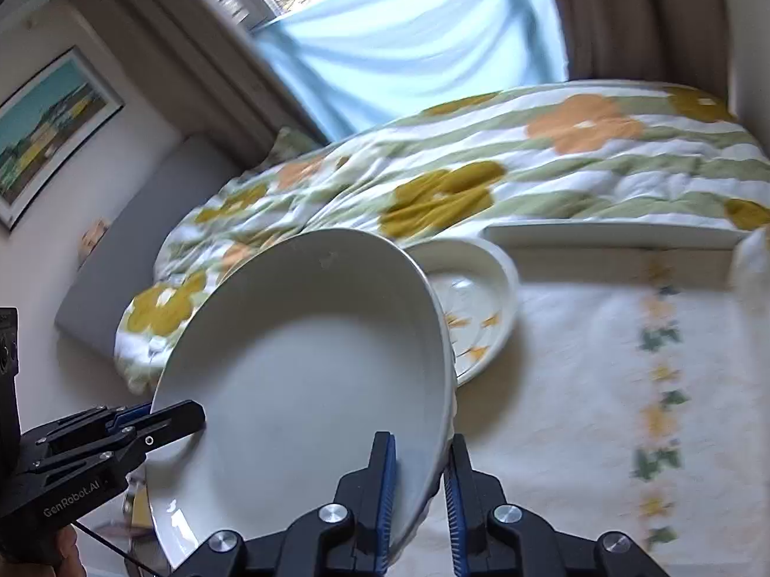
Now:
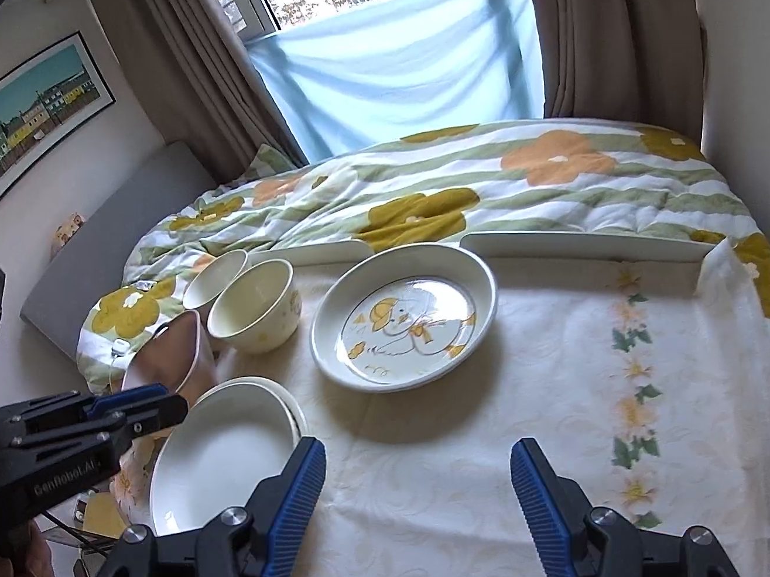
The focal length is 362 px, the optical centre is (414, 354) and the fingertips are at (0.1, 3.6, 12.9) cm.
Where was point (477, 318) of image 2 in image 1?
[500, 317]
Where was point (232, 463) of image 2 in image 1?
[261, 464]
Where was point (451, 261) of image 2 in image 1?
[470, 256]
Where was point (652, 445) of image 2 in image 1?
[674, 457]
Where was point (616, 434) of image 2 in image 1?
[638, 444]
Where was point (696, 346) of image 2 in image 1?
[727, 345]
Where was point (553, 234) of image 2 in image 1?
[577, 224]
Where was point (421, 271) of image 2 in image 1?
[440, 266]
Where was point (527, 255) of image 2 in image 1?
[552, 245]
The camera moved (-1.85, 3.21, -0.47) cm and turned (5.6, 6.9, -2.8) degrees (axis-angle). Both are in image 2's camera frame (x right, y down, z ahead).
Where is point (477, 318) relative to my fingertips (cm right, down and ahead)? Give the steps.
In image 1: (500, 317)
Lens distortion: small
Without the rotation = (500, 317) rotated by (-5.6, -6.9, 2.8) degrees = (456, 356)
Disparity in y = 356 - 318 = 38 px
Pixels from centre = 356 - 354 = 2 px
Depth = (focal length * move down - pixels from centre * move ahead) / disparity = (362 * 3.21 - 2 * (-0.47)) / 38 = (1162.02 - (-0.94)) / 38 = 1162.96 / 38 = 30.6 cm
Right of the camera = (x - centre x) * depth / focal length = (477 - 414) * 30.6 / 362 = 5.3 cm
Down from the camera = (y - centre y) * depth / focal length = (318 - 354) * 30.6 / 362 = -3.0 cm
Offset = (right, down, depth) - fingertips = (5.3, -3.0, 30.6) - (0.1, 3.6, 12.9) = (5.2, -6.6, 17.7) cm
If I closed now, would that point be between the fingertips? no
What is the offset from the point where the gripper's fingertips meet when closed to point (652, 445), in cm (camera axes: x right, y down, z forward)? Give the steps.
In image 1: (674, 457)
Lens distortion: too large to triangulate
Estimated depth ≈ 20.4 cm
Right of the camera ≈ 16.4 cm
Down from the camera ≈ 6.3 cm
Offset = (right, down, depth) - fingertips = (16.4, 6.3, 20.4) - (0.1, 3.6, 12.9) = (16.3, 2.7, 7.5) cm
If I closed now, would that point be between the fingertips? no
